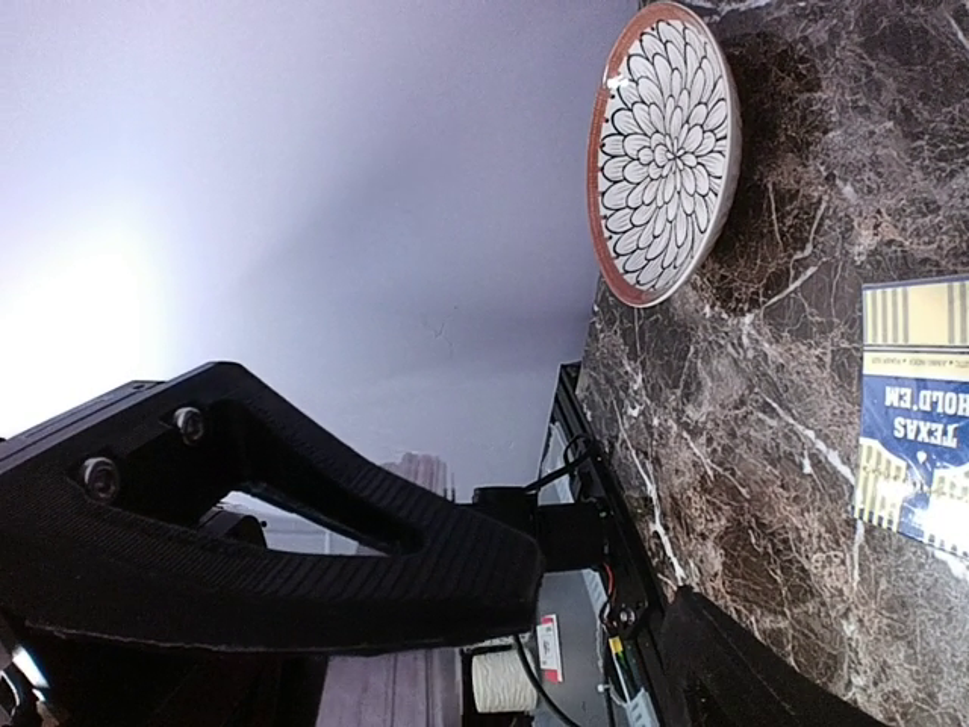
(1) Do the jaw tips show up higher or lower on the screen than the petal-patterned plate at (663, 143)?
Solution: In the picture, the jaw tips appear lower than the petal-patterned plate at (663, 143).
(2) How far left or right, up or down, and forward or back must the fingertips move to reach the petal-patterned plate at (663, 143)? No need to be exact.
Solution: In the tool frame, the petal-patterned plate is offset from the fingertips by 0.13 m right, 0.09 m up and 0.30 m forward.
